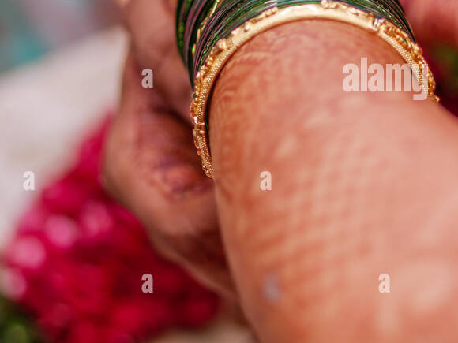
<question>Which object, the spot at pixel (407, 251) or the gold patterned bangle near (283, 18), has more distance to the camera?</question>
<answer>The gold patterned bangle near (283, 18).</answer>
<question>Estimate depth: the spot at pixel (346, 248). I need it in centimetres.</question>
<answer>About 29.7 cm.</answer>
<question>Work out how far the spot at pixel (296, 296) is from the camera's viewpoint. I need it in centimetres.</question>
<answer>About 29.8 cm.</answer>
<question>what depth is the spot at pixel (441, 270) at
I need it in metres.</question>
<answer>About 0.290 m.</answer>
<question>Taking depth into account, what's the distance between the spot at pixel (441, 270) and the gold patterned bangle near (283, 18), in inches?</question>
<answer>About 3.7 in.</answer>
